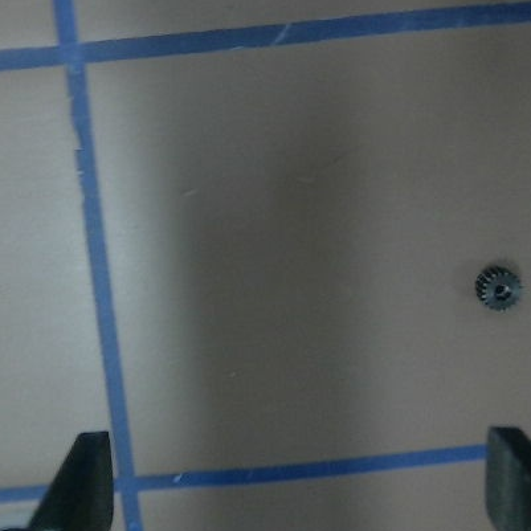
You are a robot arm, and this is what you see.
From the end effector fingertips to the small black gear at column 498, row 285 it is 20.7 cm.
